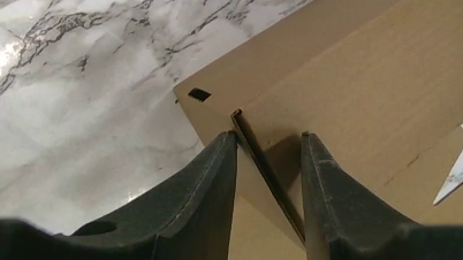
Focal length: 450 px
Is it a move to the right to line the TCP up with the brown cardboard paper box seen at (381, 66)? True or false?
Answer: True
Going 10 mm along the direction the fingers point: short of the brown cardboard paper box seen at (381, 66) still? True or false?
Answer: True
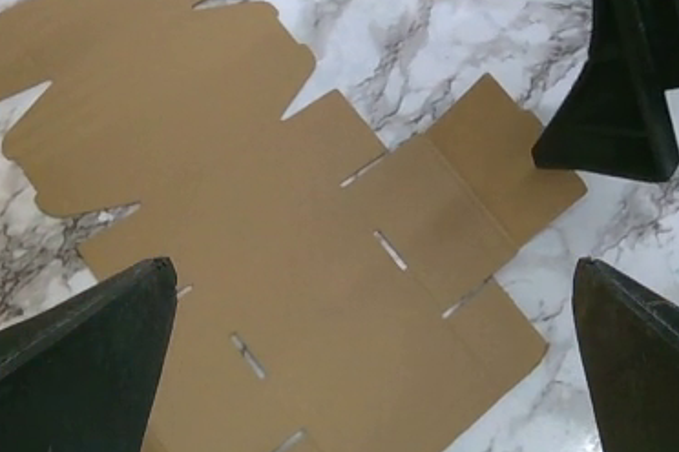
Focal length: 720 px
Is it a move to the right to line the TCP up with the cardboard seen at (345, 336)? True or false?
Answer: False
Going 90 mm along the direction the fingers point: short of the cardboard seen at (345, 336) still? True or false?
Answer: True
